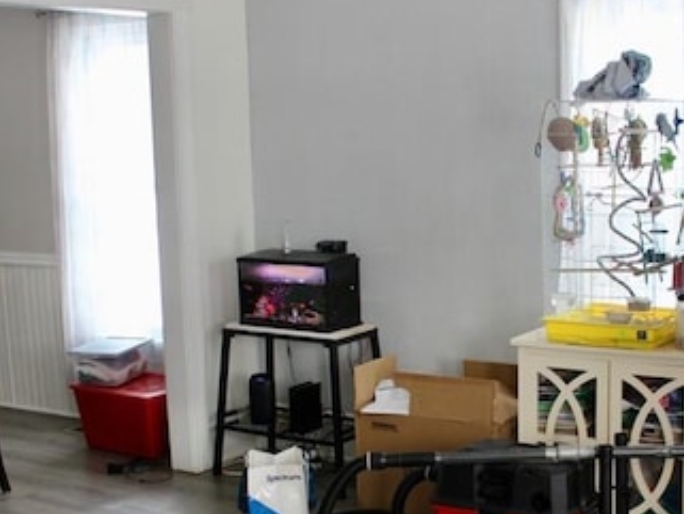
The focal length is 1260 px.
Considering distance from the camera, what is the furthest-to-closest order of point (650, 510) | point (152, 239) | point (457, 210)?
1. point (152, 239)
2. point (457, 210)
3. point (650, 510)

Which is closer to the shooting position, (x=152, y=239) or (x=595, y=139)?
(x=595, y=139)

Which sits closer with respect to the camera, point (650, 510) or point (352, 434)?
point (650, 510)

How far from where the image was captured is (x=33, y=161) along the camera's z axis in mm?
6592

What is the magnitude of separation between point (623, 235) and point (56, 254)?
3.20m

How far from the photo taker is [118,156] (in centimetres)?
616

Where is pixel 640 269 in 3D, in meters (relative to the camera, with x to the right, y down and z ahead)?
(1.05, 0.04, 4.36)

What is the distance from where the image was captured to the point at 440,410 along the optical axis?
15.1 feet

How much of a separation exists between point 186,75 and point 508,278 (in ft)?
5.25

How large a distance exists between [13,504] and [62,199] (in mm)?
1742

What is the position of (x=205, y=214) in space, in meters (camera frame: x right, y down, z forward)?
(-0.59, -0.18, 5.51)

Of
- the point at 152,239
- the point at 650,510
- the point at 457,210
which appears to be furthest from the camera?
the point at 152,239

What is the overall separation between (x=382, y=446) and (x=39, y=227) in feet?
8.74

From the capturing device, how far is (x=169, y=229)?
5434mm

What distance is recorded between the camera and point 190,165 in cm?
542

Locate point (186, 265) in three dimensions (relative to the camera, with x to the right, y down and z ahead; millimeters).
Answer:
(-663, 38, 5439)

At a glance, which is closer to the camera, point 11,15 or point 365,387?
point 365,387

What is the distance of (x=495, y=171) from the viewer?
499cm

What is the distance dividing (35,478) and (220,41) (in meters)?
2.07

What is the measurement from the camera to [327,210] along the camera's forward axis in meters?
5.51

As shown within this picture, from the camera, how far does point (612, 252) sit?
14.9ft

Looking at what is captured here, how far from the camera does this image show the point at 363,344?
18.1 ft

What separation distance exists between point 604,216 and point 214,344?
1914 mm
